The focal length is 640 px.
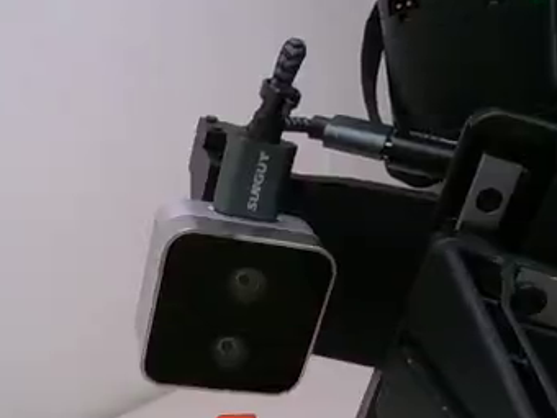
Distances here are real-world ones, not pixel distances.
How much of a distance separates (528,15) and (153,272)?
146 mm

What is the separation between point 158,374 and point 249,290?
0.097 ft

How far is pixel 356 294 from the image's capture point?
0.170m

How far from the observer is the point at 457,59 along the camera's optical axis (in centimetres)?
21.7

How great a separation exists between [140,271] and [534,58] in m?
0.749

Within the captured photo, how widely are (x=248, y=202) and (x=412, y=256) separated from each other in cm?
4.8

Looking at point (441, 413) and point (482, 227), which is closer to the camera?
point (441, 413)

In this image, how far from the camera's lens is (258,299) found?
148mm

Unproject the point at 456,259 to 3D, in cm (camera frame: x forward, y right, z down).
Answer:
(13.3, 3.6, 1.1)

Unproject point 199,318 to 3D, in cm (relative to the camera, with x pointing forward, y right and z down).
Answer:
(14.6, -1.8, 2.5)

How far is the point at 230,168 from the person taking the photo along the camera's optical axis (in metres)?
0.149

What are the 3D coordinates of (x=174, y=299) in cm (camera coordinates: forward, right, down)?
(14.3, -2.4, 2.1)

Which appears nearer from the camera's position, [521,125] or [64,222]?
[521,125]

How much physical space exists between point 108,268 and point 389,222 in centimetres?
76.7

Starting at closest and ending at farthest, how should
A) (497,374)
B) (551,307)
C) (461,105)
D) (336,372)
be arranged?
(497,374)
(551,307)
(461,105)
(336,372)

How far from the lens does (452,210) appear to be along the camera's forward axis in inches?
6.28

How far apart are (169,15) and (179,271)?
737 millimetres

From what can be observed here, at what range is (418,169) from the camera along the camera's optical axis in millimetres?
189

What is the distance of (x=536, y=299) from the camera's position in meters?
0.132

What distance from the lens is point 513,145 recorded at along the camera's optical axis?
15.1 cm

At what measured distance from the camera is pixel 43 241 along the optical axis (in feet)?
2.792

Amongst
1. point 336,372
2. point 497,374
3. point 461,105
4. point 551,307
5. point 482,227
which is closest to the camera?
point 497,374

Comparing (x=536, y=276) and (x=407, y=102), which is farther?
(x=407, y=102)
